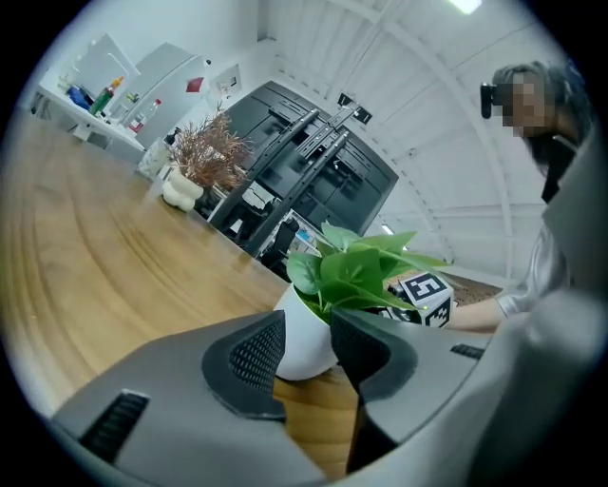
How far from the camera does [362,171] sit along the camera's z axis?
69.3 centimetres

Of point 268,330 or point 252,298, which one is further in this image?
point 252,298

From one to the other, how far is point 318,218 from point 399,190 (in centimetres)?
258.8

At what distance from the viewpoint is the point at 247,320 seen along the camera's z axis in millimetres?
76

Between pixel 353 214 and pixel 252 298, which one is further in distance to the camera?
pixel 353 214

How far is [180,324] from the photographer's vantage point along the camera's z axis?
94 millimetres

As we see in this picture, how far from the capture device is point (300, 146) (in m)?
0.64

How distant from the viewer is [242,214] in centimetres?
159.4

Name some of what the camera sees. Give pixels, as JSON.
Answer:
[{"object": "small white flower pot", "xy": [302, 336]}]

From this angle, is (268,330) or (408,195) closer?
(268,330)

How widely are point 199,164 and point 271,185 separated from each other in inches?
16.43

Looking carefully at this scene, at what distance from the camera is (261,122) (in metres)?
0.67

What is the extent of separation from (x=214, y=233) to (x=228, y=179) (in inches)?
6.22

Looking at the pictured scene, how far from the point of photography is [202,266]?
0.20 metres

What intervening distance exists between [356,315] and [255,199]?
164.8 centimetres

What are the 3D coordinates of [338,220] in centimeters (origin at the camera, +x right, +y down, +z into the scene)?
(18.4, -12.0, 75.1)

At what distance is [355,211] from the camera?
2.604 ft

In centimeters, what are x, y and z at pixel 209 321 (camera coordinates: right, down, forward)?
(-10.0, 8.3, 12.5)
